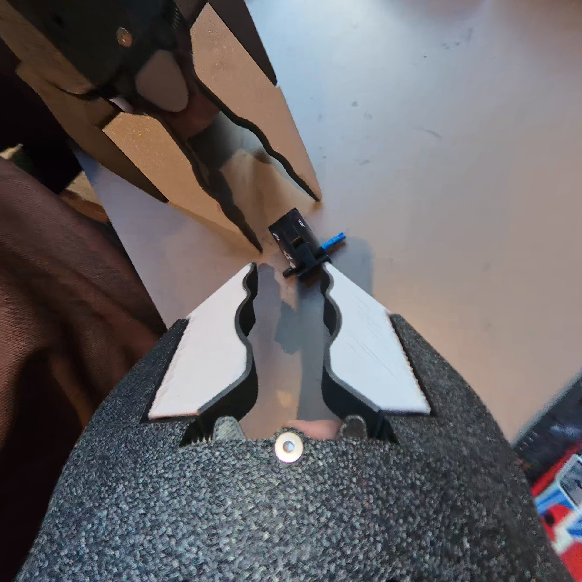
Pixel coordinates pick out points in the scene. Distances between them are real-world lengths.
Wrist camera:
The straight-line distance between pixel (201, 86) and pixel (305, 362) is 16.2 centimeters.
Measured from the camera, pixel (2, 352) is 13.5 centimeters away.
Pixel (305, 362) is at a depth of 16.2 centimeters.
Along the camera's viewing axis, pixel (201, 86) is 11.8 centimeters out.
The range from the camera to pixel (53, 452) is 14.8 centimeters.
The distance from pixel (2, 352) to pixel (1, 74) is 21.7 centimeters.
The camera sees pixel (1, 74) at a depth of 18.8 centimeters.
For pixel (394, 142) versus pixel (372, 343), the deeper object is pixel (394, 142).
